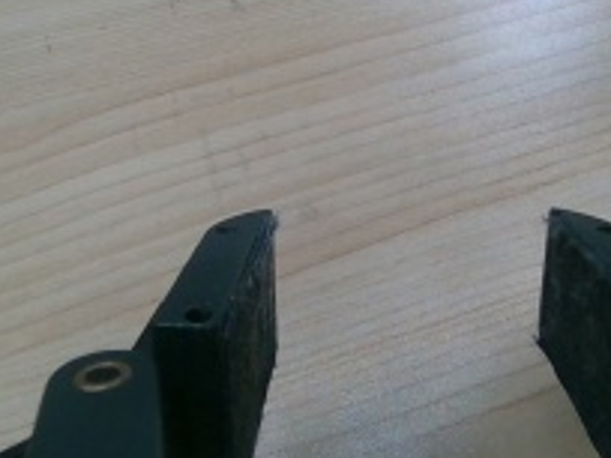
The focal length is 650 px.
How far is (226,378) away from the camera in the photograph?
0.075 meters

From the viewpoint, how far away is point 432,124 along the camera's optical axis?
18.1cm

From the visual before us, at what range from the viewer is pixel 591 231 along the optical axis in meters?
0.091

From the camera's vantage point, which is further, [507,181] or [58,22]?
[58,22]

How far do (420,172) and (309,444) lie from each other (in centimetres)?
7.6

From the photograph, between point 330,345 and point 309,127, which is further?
point 309,127

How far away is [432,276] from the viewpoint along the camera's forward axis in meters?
0.151

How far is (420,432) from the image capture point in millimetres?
130

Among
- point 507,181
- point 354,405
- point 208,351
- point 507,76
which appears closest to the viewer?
point 208,351

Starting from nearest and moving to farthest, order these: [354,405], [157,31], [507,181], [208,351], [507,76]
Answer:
[208,351], [354,405], [507,181], [507,76], [157,31]

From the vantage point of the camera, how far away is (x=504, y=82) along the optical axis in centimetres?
18.9

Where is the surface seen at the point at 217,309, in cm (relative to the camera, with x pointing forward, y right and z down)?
(7.6, -1.0, 0.9)

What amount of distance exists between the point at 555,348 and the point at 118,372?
0.224 ft

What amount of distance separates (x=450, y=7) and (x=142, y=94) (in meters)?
0.104

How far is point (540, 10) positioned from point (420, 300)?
0.118 m

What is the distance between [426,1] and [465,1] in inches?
0.51

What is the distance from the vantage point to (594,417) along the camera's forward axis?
8.6cm

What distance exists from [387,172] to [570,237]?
8.3 cm

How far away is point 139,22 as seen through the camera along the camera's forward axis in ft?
0.730

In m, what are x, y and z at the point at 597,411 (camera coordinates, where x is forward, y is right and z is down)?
(0.086, 0.040, 0.025)

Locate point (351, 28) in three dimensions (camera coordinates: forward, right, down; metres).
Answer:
(0.211, 0.015, -0.065)

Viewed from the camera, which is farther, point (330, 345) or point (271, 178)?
point (271, 178)

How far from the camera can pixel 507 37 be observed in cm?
20.1
